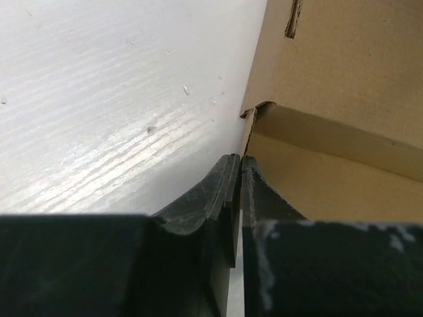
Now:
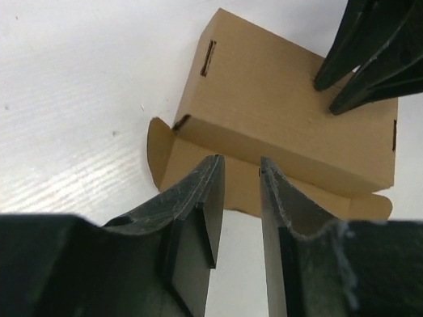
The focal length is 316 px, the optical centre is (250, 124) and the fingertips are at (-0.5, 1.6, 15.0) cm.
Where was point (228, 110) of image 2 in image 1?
[330, 91]
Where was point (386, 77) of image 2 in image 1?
out of view
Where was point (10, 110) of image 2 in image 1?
[9, 105]
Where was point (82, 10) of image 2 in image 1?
out of view
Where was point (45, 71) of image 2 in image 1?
[51, 47]
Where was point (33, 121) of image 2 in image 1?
[40, 119]
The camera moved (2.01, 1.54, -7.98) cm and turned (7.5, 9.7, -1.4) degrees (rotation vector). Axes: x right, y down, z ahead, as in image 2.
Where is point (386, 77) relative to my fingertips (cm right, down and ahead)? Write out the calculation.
In image 1: out of view, so can't triangulate
Depth ≈ 19.2 cm
Right of the camera = (x − centre x) × depth / focal length = (386 − 250) × 19.2 / 316 = 8.3 cm
Down from the camera = (y − centre y) × depth / focal length = (77 − 124) × 19.2 / 316 = -2.9 cm
Offset = (right, down, depth) − fingertips = (8.3, -2.9, 19.2) − (-0.5, 1.6, 15.0) = (8.8, -4.5, 4.2) cm
If I closed now, would that point be between the fingertips? no
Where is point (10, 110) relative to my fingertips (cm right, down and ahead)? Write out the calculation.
In image 1: (9, 105)
Lens distortion: small
Corrected for the turn = (9, 105) rotated by (-7.5, -9.7, 1.4) degrees = (-89, 139)
Shift in x = -89 − 10 = -99 px
Pixels from centre = -89 − 250 = -339 px
Depth = (focal length × move right − pixels from centre × move ahead) / shift = (316 × 2.01 − (-339) × (-7.98)) / (-99) = (635.16 − 2705.22) / (-99) = -2070.06 / (-99) = 20.9 cm
Right of the camera ≈ -16.1 cm
Down from the camera ≈ -0.9 cm
Offset = (right, down, depth) − fingertips = (-16.1, -0.9, 20.9) − (-0.5, 1.6, 15.0) = (-15.6, -2.5, 5.9) cm
If I closed now, would that point be between the fingertips? no
